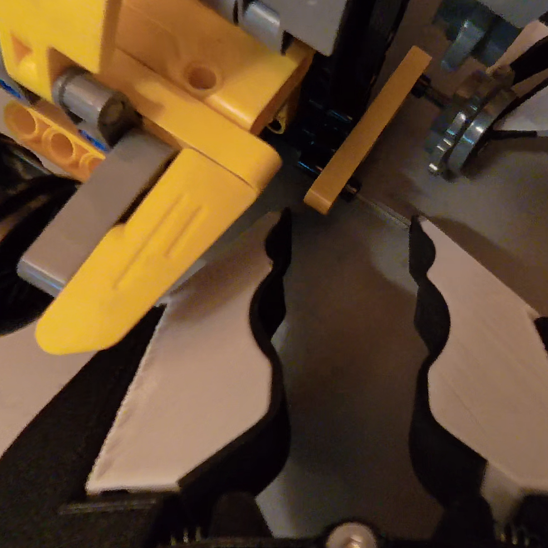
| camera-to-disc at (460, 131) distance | 5 inches. |
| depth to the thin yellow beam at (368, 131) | 5 inches. |
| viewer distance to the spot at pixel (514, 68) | 5 inches. |
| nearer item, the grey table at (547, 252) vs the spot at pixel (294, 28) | The spot at pixel (294, 28). |
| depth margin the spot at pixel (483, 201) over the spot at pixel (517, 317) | 3 inches. |
